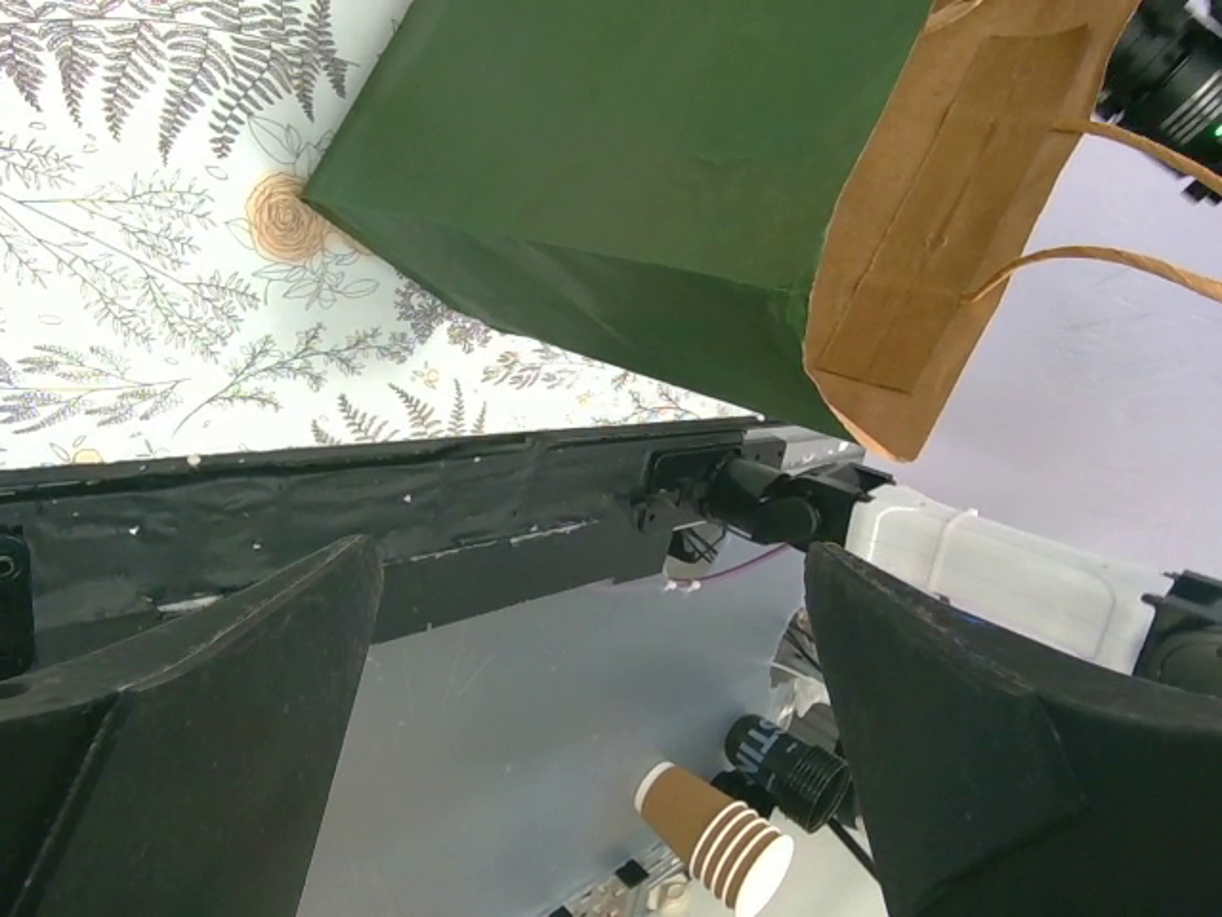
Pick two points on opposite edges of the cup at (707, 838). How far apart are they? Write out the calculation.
Actual size ≈ 7.6 cm
Edges: (688, 864), (736, 800)
Size in pixels = √((736 − 688)² + (864 − 800)²) = 80 px
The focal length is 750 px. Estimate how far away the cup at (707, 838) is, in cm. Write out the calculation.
Depth = focal length × actual size / size in pixels = 750 × 7.6 / 80 = 71.2 cm
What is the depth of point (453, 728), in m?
0.55
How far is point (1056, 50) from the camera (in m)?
0.27
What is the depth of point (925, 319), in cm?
27.1
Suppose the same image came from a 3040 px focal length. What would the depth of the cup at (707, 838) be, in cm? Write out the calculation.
Depth = focal length × actual size / size in pixels = 3040 × 7.6 / 80 = 288.8 cm
